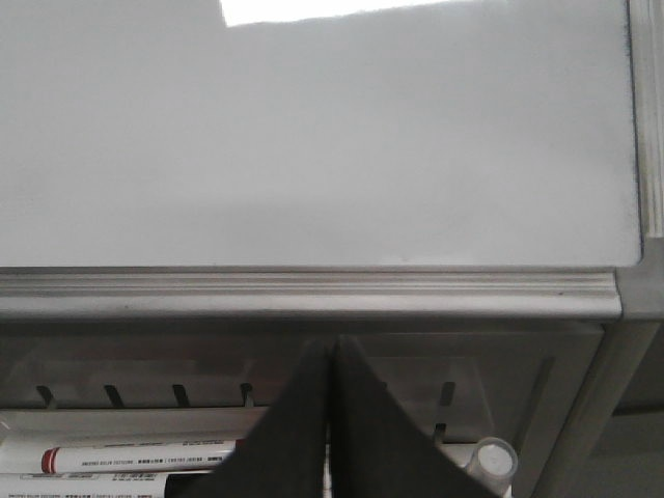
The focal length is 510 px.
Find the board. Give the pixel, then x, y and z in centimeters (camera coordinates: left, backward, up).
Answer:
(312, 145), at (0.6, -20.5, 3.7)

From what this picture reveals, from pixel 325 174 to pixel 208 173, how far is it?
47 mm

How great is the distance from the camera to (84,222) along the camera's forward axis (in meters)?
0.20

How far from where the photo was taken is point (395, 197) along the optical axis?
0.20 metres

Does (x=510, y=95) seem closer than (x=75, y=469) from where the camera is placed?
Yes

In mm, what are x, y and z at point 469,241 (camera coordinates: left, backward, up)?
(-56, -203, -2)

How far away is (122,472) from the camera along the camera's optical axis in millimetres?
307

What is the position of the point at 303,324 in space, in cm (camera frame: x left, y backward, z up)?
(1.0, -20.7, -3.5)

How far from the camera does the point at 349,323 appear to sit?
0.675 ft

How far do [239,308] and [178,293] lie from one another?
2.4 centimetres

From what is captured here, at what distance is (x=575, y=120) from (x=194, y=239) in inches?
6.27

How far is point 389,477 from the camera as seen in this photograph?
62mm

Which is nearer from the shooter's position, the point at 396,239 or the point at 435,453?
the point at 435,453

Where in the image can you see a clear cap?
(495, 455)

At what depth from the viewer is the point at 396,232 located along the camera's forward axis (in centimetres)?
20.3

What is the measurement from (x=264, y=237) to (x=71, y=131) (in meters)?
0.09

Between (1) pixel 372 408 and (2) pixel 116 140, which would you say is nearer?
(1) pixel 372 408

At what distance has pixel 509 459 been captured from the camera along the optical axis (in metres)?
0.23

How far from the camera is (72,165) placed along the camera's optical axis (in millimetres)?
201
